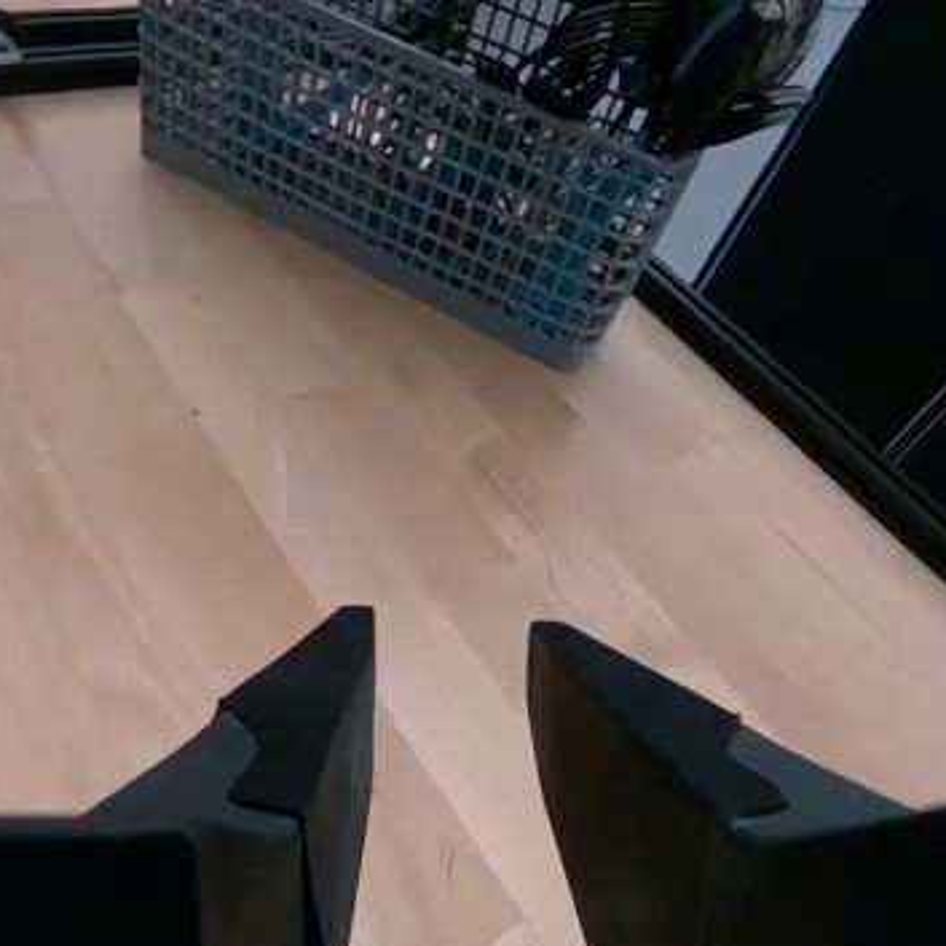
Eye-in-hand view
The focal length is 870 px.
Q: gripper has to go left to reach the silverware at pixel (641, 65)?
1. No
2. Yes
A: 1. No
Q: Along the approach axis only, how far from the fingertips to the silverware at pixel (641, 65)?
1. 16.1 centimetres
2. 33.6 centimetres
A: 2. 33.6 centimetres
